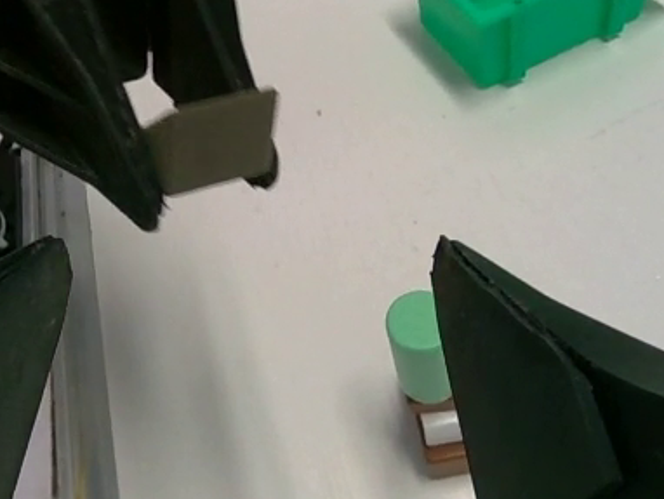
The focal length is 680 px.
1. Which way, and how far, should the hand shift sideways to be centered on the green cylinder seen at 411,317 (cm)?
right: 6 cm
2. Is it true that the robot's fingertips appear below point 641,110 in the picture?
yes
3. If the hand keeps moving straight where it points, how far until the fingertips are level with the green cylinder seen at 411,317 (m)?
about 0.06 m
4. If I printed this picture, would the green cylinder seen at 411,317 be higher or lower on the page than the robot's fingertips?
lower
